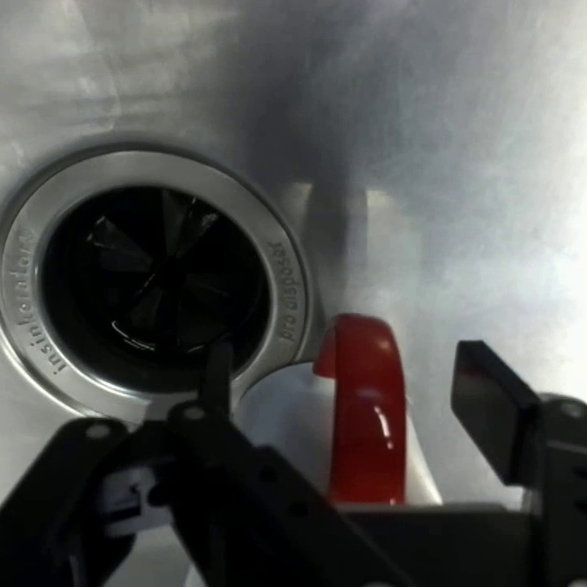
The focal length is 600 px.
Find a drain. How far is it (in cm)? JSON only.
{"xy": [147, 267], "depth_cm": 24.5}
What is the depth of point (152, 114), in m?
0.188
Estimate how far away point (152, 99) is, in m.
0.186
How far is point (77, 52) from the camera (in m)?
0.181
